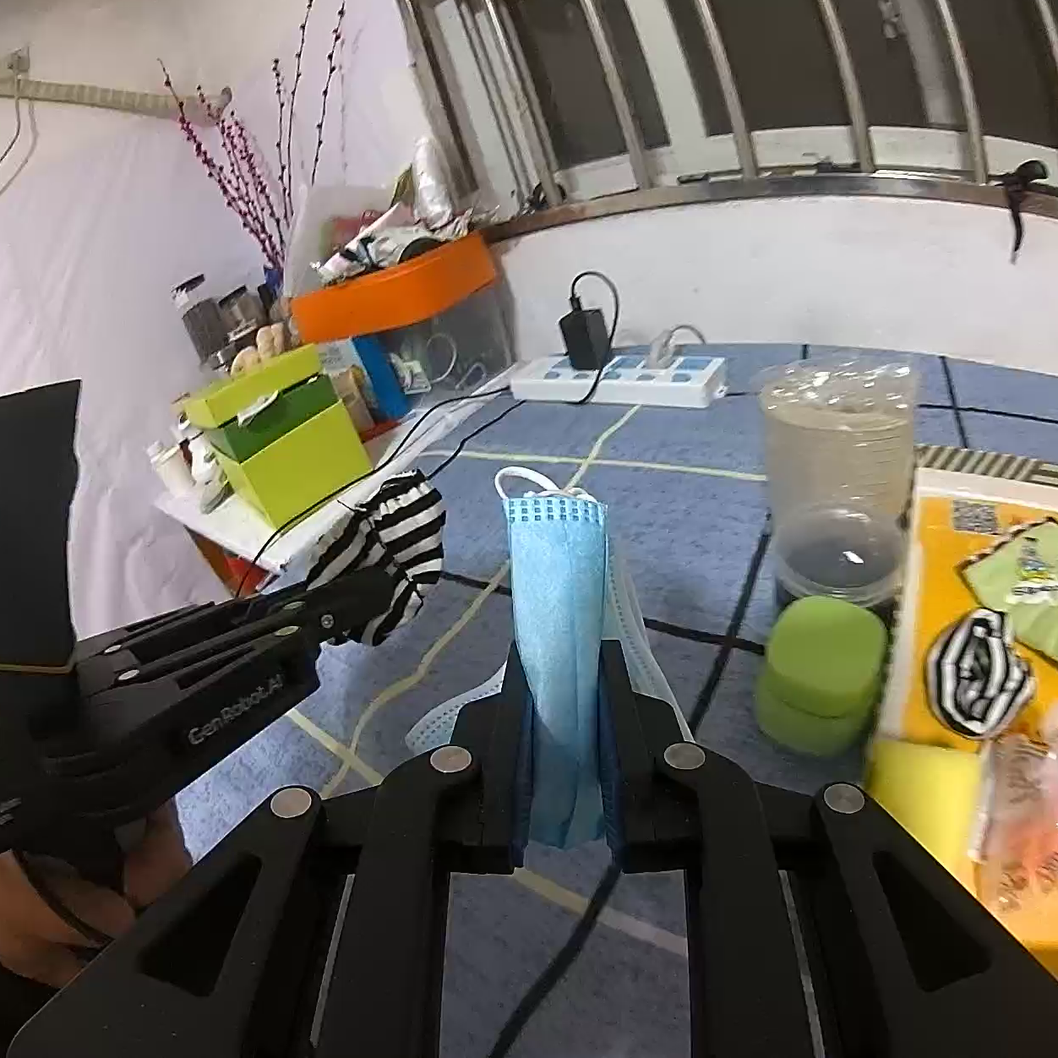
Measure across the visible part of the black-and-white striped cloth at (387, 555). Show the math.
Physical span ≈ 4.4 cm
Edge pixels: (352, 515), (424, 599)
Span in the image = sqrt((424 - 352)^2 + (599 - 515)^2) = 111 px
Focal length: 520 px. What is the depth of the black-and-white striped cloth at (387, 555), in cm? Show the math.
Distance = focal length * physical span / span in the image = 520 * 4.4 / 111 = 20.6 cm
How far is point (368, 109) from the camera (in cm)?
61.0
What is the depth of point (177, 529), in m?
0.939
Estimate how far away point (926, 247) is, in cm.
39.8
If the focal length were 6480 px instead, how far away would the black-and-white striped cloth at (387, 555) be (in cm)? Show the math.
Distance = focal length * physical span / span in the image = 6480 * 4.4 / 111 = 256.9 cm
